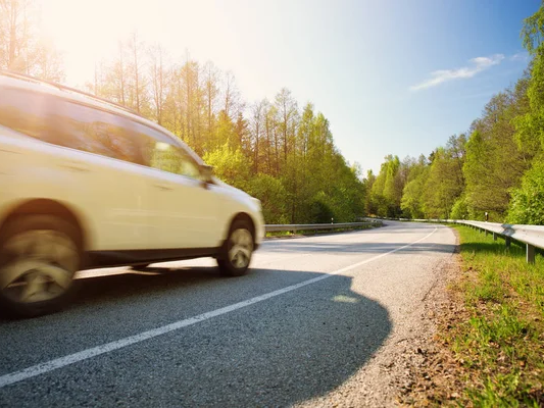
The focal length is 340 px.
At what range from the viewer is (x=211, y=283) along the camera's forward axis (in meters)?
4.66

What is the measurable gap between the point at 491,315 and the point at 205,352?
2654 millimetres

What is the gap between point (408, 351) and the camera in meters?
2.43

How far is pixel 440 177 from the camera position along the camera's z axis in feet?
193

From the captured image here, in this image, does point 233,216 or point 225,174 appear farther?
point 225,174

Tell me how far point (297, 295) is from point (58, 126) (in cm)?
307

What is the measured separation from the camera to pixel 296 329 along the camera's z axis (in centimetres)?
281

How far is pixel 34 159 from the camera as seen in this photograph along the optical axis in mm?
2816

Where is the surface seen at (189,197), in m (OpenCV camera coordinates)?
(-1.09, -0.09, 4.45)

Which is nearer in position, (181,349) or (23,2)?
(181,349)

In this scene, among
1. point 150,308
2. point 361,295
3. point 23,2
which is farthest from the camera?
point 23,2

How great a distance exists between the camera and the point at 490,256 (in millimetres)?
7554

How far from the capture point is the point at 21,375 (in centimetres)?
184

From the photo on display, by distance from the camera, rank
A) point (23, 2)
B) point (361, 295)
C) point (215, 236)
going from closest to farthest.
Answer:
point (361, 295) → point (215, 236) → point (23, 2)

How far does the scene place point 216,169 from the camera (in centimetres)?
2422

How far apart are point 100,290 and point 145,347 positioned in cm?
196

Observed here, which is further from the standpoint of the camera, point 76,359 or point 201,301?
point 201,301

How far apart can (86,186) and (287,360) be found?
2.43 m

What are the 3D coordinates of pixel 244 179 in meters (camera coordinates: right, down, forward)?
(-2.11, -1.92, 25.73)

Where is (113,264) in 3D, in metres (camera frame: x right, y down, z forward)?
(-1.66, 0.63, 3.51)

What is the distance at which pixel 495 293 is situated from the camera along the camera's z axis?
13.2 ft

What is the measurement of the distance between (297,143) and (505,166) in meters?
21.3

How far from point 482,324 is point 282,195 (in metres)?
25.2
